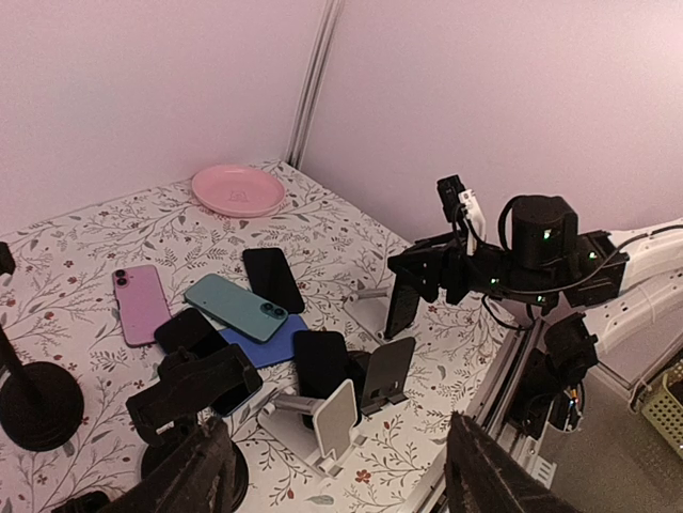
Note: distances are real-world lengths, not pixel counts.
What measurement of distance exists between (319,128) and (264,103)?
0.170 metres

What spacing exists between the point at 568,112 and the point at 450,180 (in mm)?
352

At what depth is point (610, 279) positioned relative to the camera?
0.328m

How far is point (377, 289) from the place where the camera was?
62.0cm

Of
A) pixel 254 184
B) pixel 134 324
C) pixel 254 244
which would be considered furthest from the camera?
pixel 254 184

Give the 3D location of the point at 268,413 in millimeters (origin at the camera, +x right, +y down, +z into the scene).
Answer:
(-77, 180, 375)

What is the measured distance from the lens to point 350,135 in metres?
0.850

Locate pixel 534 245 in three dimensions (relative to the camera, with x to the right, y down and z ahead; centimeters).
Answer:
(19.4, -0.6, 32.5)

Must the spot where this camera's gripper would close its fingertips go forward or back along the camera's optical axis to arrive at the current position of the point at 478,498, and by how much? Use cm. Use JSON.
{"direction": "back", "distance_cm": 2.4}

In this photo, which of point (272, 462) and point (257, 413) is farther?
point (257, 413)

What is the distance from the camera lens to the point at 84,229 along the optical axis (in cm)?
53.4

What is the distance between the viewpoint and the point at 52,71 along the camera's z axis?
39.4cm

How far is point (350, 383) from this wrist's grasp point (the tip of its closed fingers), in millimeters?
268

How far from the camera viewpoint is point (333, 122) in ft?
2.848

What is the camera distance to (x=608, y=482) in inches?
15.30

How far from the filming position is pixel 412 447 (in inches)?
15.86

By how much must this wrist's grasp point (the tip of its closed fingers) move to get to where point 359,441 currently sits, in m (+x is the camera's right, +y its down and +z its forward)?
(0.025, 0.173, 0.298)

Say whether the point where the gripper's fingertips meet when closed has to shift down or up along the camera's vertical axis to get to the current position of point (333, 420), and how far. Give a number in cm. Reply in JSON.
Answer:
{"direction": "down", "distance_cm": 11.3}

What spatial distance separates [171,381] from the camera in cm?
17.7

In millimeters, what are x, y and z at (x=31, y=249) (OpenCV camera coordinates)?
(-506, -3, 455)

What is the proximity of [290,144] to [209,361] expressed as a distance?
2.751 feet

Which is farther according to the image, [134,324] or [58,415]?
[134,324]

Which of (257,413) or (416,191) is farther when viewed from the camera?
(416,191)

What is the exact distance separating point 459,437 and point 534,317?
73.0cm

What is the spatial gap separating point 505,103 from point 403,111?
0.737ft

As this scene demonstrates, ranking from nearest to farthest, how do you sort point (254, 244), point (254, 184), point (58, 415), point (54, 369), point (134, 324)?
point (58, 415)
point (54, 369)
point (134, 324)
point (254, 244)
point (254, 184)

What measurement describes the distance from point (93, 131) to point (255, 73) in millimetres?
370
